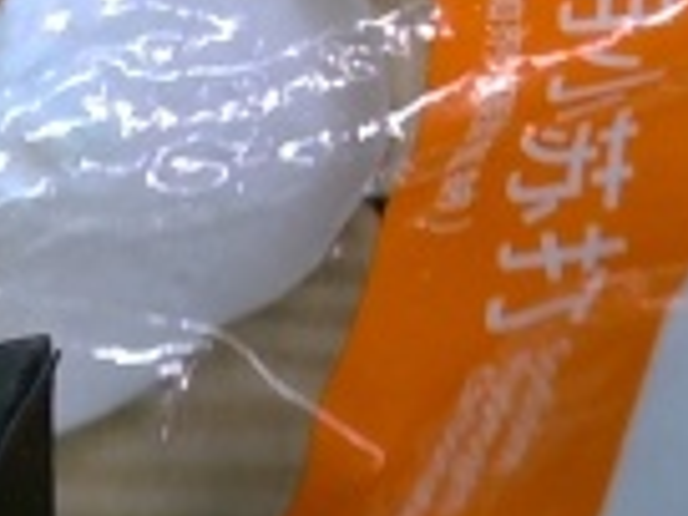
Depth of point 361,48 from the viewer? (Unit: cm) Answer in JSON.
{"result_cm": 14.1}
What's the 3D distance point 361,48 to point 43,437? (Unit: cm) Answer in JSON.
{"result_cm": 7.2}
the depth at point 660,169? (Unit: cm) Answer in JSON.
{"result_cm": 12.0}
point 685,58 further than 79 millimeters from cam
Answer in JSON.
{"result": true}
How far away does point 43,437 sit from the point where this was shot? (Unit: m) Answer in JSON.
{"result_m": 0.088}
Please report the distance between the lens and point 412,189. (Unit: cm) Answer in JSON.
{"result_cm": 11.5}
